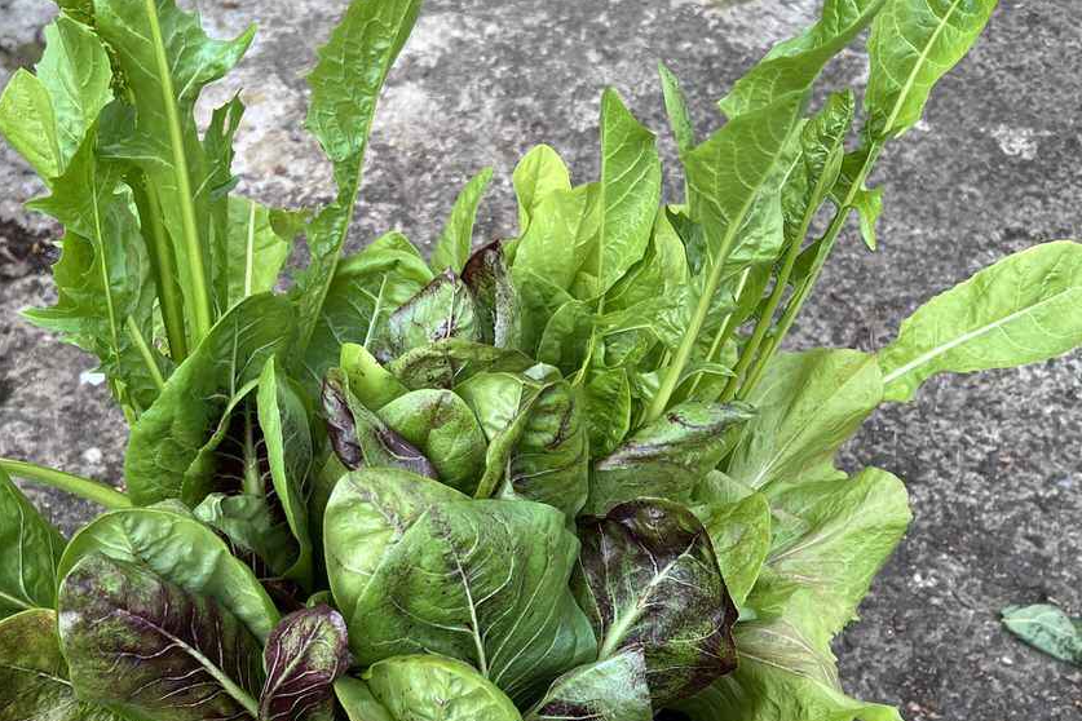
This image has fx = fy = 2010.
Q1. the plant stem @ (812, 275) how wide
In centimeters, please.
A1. 0.7cm.

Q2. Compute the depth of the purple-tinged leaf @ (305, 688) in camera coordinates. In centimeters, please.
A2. 91.4cm.

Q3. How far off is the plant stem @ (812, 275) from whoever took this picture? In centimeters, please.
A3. 104.0cm.

